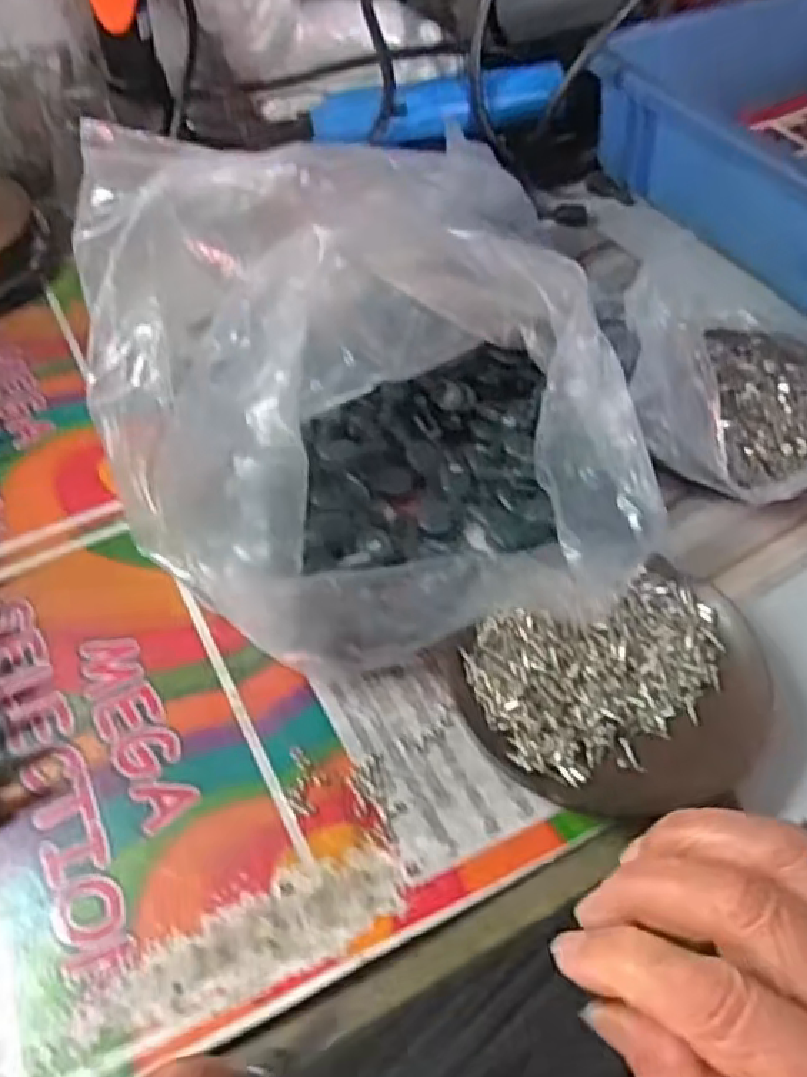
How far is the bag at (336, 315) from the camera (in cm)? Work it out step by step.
Opposite edges: (88, 400), (633, 400)
Actual size ≈ 25.2 cm
Apparent size = 633 - 88 = 545 px
Focal length ≈ 890 px
Depth = focal length · actual size / apparent size = 890 · 25.2 / 545 = 41.2 cm
